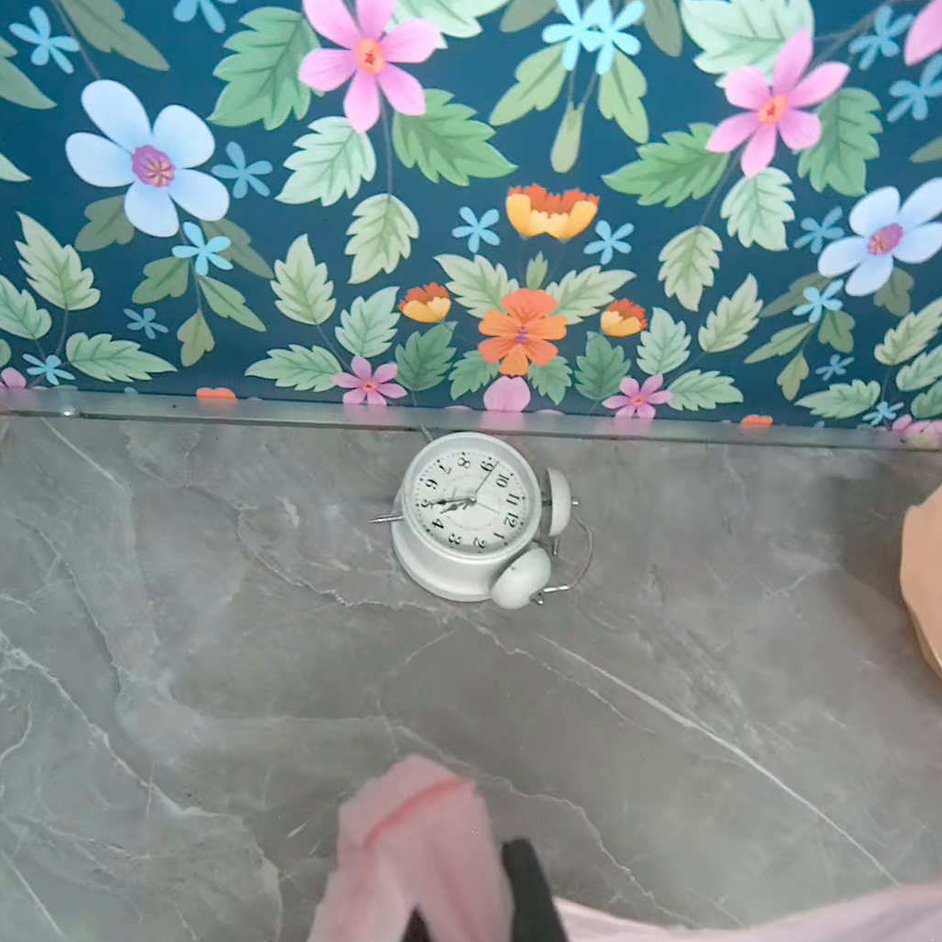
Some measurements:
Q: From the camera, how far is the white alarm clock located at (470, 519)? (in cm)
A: Its depth is about 44.9 centimeters.
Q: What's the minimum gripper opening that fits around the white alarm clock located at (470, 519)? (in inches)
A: 4.0 inches
